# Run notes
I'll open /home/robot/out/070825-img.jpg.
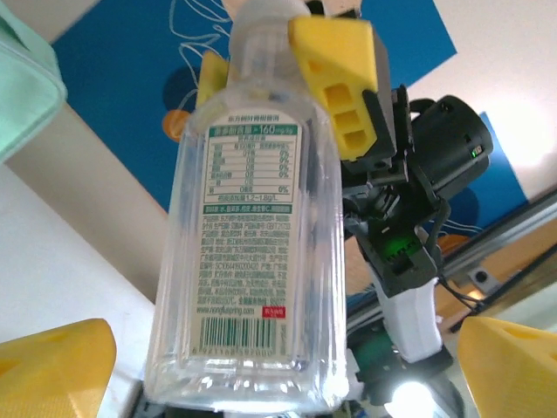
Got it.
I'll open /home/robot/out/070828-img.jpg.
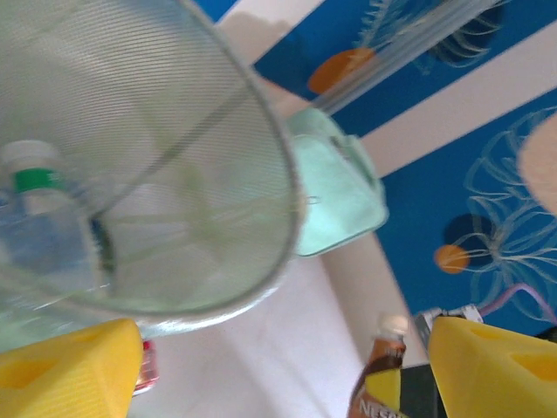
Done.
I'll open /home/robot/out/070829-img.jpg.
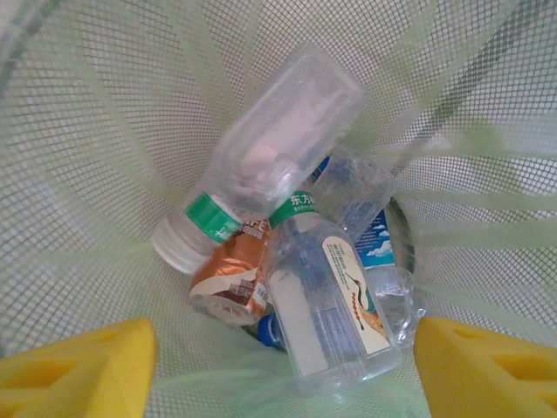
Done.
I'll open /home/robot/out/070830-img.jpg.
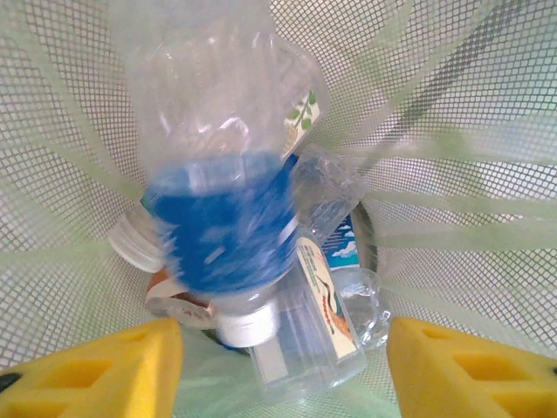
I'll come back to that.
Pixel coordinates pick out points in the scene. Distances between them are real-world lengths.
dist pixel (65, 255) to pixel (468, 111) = 227 millimetres
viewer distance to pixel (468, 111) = 200 millimetres
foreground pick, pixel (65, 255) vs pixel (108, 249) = pixel (65, 255)
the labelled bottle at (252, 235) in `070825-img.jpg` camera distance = 98 millimetres
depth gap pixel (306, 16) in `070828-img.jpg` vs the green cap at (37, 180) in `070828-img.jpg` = 335 millimetres
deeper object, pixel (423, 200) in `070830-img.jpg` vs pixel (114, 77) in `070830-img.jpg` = pixel (423, 200) in `070830-img.jpg`
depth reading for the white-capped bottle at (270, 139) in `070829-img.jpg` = 207 millimetres
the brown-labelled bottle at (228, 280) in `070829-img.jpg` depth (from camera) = 222 millimetres
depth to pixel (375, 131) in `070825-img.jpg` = 146 millimetres
